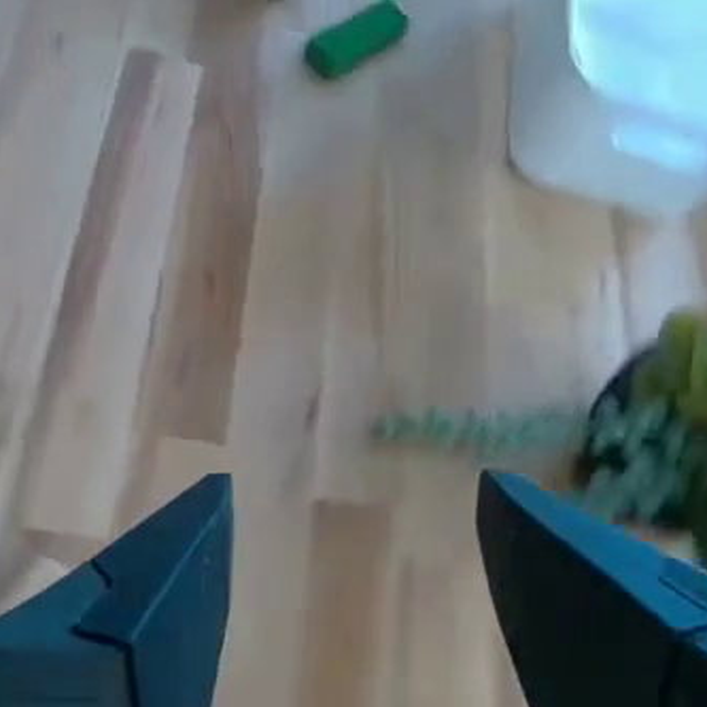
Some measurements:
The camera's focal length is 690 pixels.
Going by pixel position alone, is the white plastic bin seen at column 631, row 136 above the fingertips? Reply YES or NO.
YES
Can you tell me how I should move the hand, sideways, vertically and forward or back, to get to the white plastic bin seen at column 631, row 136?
right: 17.6 centimetres, up: 4.8 centimetres, forward: 31.2 centimetres
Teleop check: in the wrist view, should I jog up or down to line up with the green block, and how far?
up: 9.8 centimetres
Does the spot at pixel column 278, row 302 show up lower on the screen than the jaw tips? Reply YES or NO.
NO
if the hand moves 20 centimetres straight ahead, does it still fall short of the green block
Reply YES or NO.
YES
